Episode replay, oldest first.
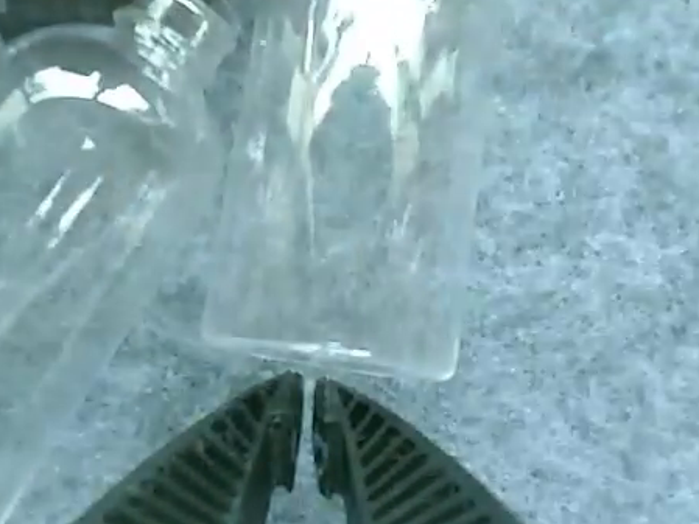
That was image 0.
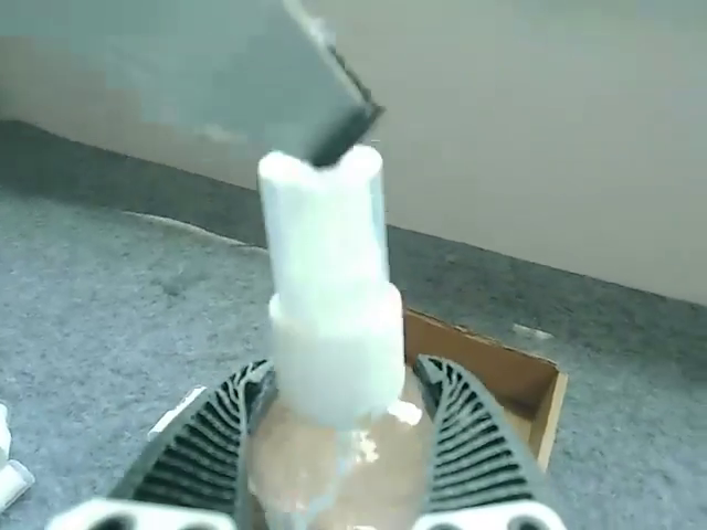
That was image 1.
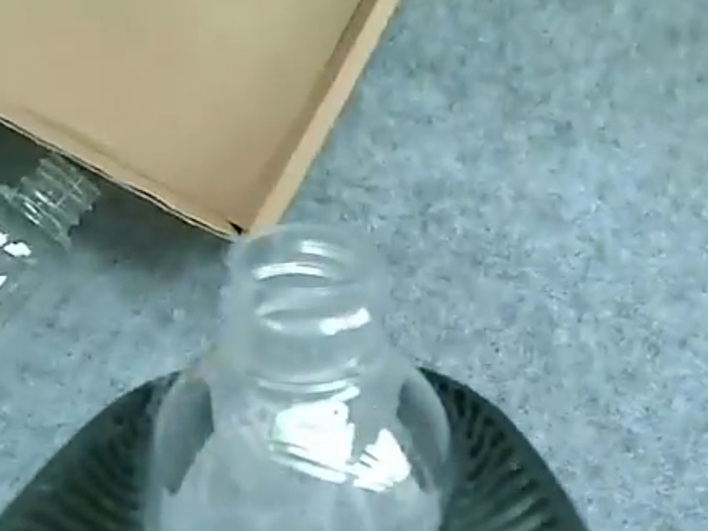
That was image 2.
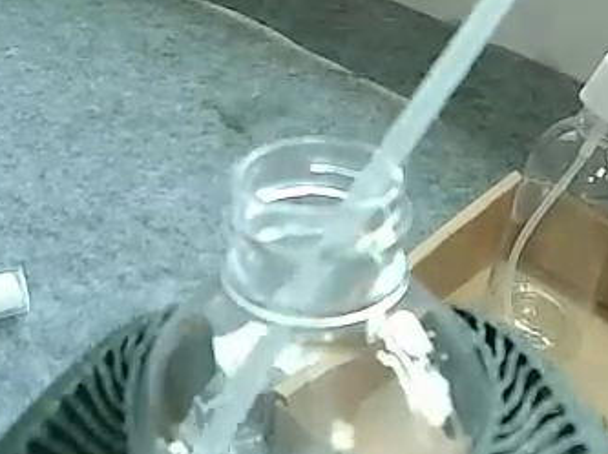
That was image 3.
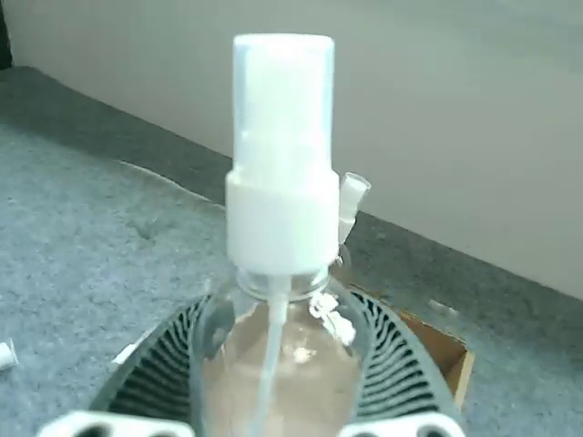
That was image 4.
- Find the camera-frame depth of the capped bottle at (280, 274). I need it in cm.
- 9.3cm
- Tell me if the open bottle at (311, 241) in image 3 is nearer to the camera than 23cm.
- yes
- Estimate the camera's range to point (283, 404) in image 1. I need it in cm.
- 11.2cm
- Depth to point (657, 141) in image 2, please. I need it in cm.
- 25.8cm
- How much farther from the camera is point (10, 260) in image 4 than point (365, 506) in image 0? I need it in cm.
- 24.8cm
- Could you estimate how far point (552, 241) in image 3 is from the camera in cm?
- 29.6cm
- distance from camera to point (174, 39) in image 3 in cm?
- 48.0cm
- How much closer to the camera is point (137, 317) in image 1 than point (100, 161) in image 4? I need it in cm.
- 9.7cm
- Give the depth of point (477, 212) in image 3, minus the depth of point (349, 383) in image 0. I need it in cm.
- 19.3cm
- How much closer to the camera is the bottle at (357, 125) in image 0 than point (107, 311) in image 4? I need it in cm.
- 17.5cm
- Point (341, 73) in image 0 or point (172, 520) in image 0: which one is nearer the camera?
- point (172, 520) in image 0
